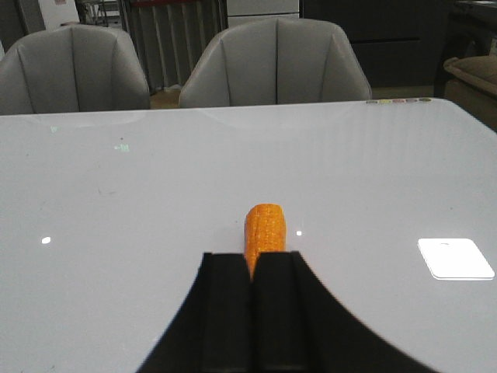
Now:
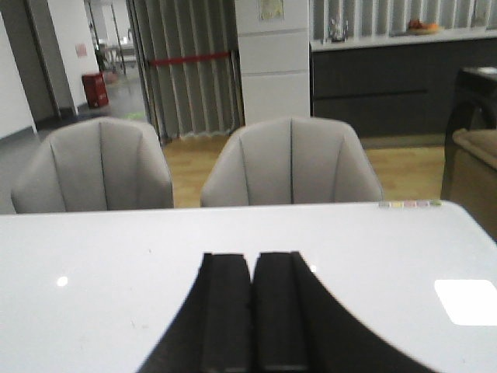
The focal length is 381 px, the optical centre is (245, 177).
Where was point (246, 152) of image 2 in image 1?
[228, 55]
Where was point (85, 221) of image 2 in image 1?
[53, 117]
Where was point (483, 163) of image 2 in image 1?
[473, 88]
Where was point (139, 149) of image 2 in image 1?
[113, 56]
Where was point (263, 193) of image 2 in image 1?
[246, 100]
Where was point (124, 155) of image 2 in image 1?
[98, 64]
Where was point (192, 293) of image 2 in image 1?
on the gripper
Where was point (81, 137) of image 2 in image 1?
[50, 43]
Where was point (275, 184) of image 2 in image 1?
[259, 91]
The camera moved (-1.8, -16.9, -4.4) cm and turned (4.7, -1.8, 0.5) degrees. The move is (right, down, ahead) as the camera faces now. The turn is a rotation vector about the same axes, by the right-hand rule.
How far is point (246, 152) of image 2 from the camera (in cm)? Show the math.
In image 1: (228, 55)
Lens distortion: small
Corrected for the turn = (228, 55) rotated by (-4.7, 1.8, -0.5) degrees = (239, 89)
Parallax in y = 89 − 152 = -63 px
Pixels from centre = 89 − 177 = -88 px
Depth = (focal length × move down − pixels from centre × move ahead) ÷ parallax = (381 × (-16.9) − (-88) × (-4.4)) ÷ (-63) = (-6438.9 − 387.2) ÷ (-63) = -6826.1 ÷ (-63) = 108.4 cm
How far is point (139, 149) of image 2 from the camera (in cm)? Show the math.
In image 1: (113, 56)
Lens distortion: small
Corrected for the turn = (113, 56) rotated by (-4.7, 1.8, -0.5) degrees = (128, 92)
Parallax in y = 92 − 149 = -57 px
Pixels from centre = 92 − 177 = -85 px
Depth = (focal length × move down − pixels from centre × move ahead) ÷ parallax = (381 × (-16.9) − (-85) × (-4.4)) ÷ (-57) = (-6438.9 − 374) ÷ (-57) = -6812.9 ÷ (-57) = 119.5 cm
